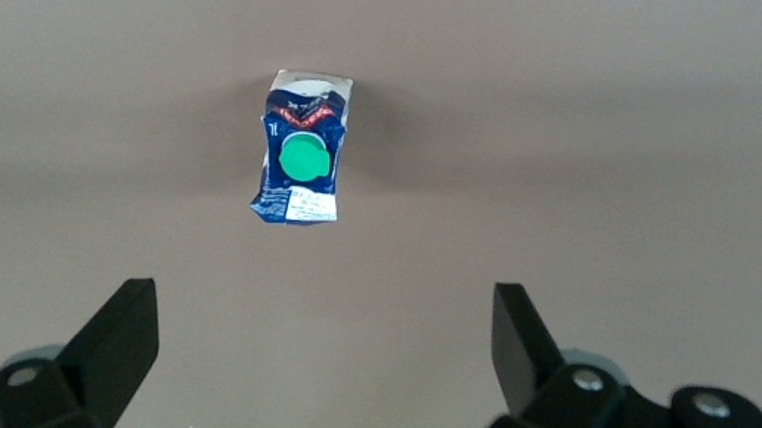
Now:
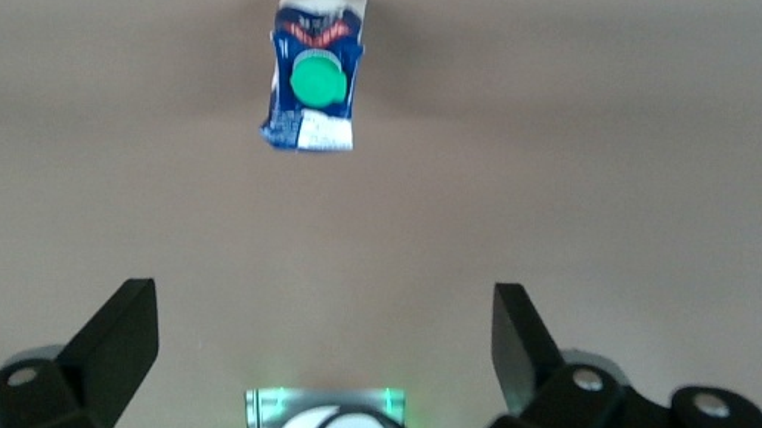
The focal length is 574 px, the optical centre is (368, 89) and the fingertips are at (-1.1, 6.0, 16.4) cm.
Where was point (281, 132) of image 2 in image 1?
[271, 206]
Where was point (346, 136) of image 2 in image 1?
[330, 208]
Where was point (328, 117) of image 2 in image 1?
[314, 191]
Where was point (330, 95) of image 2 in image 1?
[315, 171]
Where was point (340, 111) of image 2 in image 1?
[325, 185]
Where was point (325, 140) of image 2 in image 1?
[311, 213]
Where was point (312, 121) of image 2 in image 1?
[299, 195]
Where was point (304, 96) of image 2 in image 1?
[292, 173]
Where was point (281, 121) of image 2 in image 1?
[270, 196]
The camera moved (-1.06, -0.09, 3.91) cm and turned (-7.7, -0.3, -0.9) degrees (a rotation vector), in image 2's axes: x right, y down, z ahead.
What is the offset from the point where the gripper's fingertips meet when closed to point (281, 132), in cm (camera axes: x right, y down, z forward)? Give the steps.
Match in image 1: (271, 206)
Lens distortion: small
Without the rotation = (271, 206) rotated by (7.7, 0.3, 0.9) degrees = (275, 126)
Disparity in x = 275 - 281 = -6 px, too small to triangulate
Estimated depth: about 37.0 cm
Right of the camera = (x - centre x) * depth / focal length = (281 - 368) * 37.0 / 574 = -5.6 cm
Down from the camera = (y - centre y) * depth / focal length = (132 - 89) * 37.0 / 574 = 2.8 cm
Offset = (right, down, depth) - fingertips = (-5.6, 2.8, 37.0) - (-1.1, 6.0, 16.4) = (-4.5, -3.2, 20.6) cm
Is that point where the fingertips would close? no
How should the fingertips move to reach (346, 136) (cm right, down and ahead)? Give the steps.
Match in image 1: (330, 208)
Lens distortion: small, but the parallax is too slight for a reliable depth
Estimated depth: about 37.1 cm
Right of the camera = (x - centre x) * depth / focal length = (346 - 368) * 37.1 / 574 = -1.4 cm
Down from the camera = (y - centre y) * depth / focal length = (136 - 89) * 37.1 / 574 = 3.0 cm
Offset = (right, down, depth) - fingertips = (-1.4, 3.0, 37.1) - (-1.1, 6.0, 16.4) = (-0.3, -3.0, 20.7) cm
Is that point where the fingertips would close? no
